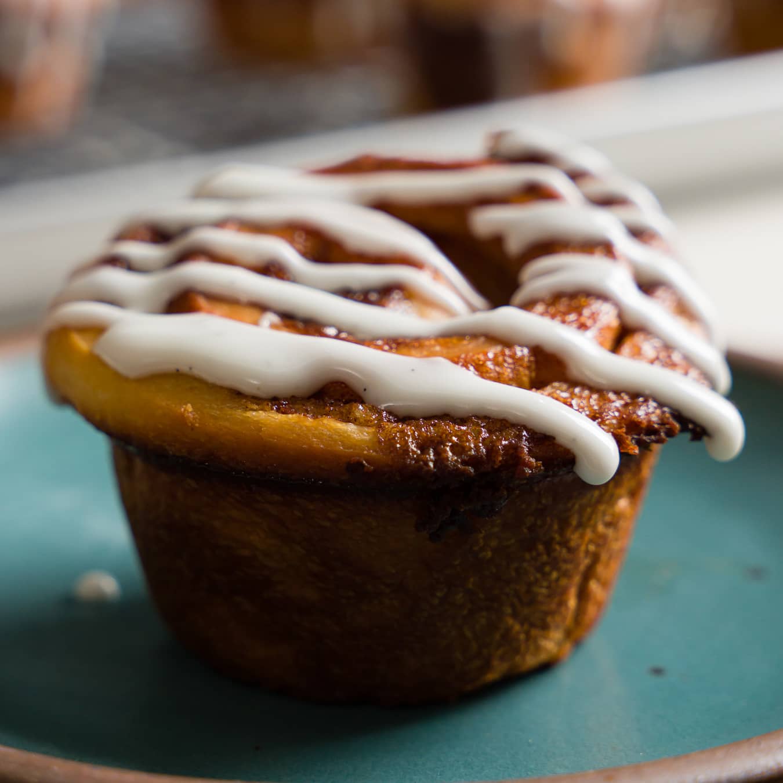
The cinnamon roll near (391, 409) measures 79 mm across.
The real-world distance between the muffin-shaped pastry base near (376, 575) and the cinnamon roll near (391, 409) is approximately 24 mm.
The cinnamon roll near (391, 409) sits 211 mm from the camera.
